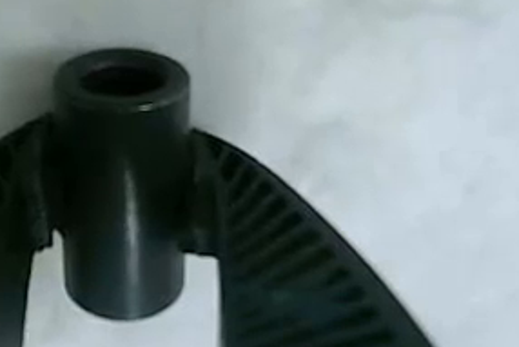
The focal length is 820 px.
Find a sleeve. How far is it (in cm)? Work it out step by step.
Location: (122, 166)
Endpoints: (117, 48), (117, 320)
Apparent size = 320 − 48 = 272 px
Actual size ≈ 4.4 cm
Depth = focal length × actual size / apparent size = 820 × 4.4 / 272 = 13.3 cm
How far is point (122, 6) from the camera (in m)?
0.127
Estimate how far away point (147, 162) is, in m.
0.121
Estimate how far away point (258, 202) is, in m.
0.114
